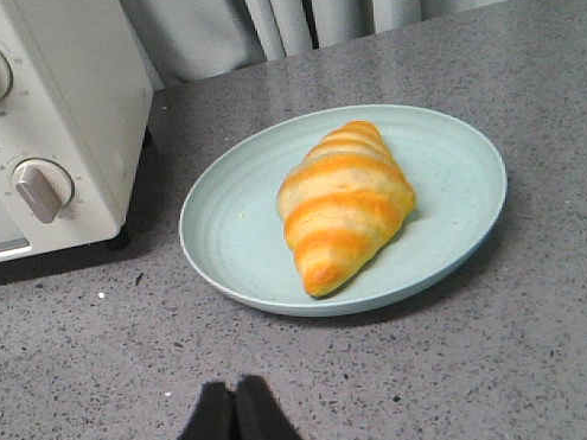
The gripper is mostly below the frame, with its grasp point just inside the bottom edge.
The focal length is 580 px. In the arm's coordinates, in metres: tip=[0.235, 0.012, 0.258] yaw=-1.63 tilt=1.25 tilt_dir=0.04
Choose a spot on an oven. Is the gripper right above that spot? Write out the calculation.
Oven: pixel (68, 64)
Going straight down, the gripper lands: below the image
Offset right in the image ≈ -0.104 m
Offset up in the image ≈ 0.288 m
Image right, in the arm's axes = (cos(yaw), sin(yaw)) = (cos(-1.63), sin(-1.63)) = (-0.059, -0.998)
Image up, in the arm's axes = (-sin(yaw), cos(yaw)) = (0.998, -0.059)
Move = offset right * image right + offset up * image up = -0.104 * (-0.059, -0.998) + 0.288 * (0.998, -0.059) = (0.294, 0.087) m
Target = tip + move = (0.235, 0.012) + (0.294, 0.087) = (0.529, 0.099) m
Distance to move = sqrt(0.294^2 + 0.087^2) = 0.307 m
Lined up (within 0.02 m)? 0.307 >= 0.02, so no
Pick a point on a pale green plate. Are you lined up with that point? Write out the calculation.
Pale green plate: pixel (233, 230)
Going straight down, the gripper lands: below the image
Offset right in the image ≈ -0.040 m
Offset up in the image ≈ 0.256 m
Image right, in the arm's axes = (cos(yaw), sin(yaw)) = (cos(-1.63), sin(-1.63)) = (-0.059, -0.998)
Image up, in the arm's axes = (-sin(yaw), cos(yaw)) = (0.998, -0.059)
Move = offset right * image right + offset up * image up = -0.040 * (-0.059, -0.998) + 0.256 * (0.998, -0.059) = (0.258, 0.025) m
Target = tip + move = (0.235, 0.012) + (0.258, 0.025) = (0.493, 0.037) m
Distance to move = sqrt(0.258^2 + 0.025^2) = 0.259 m
Lined up (within 0.02 m)? 0.259 >= 0.02, so no
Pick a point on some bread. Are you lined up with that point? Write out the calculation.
Bread: pixel (345, 206)
Going straight down, the gripper lands: below the image
Offset right in the image ≈ 0.037 m
Offset up in the image ≈ 0.205 m
Image right, in the arm's axes = (cos(yaw), sin(yaw)) = (cos(-1.63), sin(-1.63)) = (-0.059, -0.998)
Image up, in the arm's axes = (-sin(yaw), cos(yaw)) = (0.998, -0.059)
Move = offset right * image right + offset up * image up = 0.037 * (-0.059, -0.998) + 0.205 * (0.998, -0.059) = (0.202, -0.049) m
Target = tip + move = (0.235, 0.012) + (0.202, -0.049) = (0.437, -0.037) m
Distance to move = sqrt(0.202^2 + (-0.049)^2) = 0.208 m
Lined up (within 0.02 m)? 0.208 >= 0.02, so no
